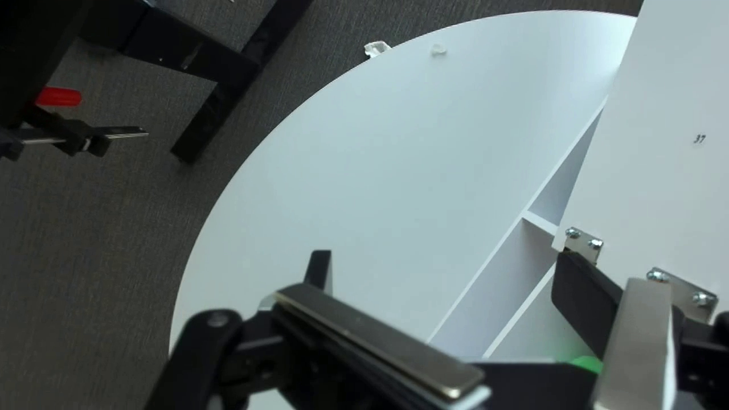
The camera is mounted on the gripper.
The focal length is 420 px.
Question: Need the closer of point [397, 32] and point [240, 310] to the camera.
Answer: Point [240, 310]

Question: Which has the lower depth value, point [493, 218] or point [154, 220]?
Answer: Point [493, 218]

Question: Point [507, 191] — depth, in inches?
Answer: About 21.1 in

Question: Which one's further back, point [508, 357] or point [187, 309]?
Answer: Point [187, 309]

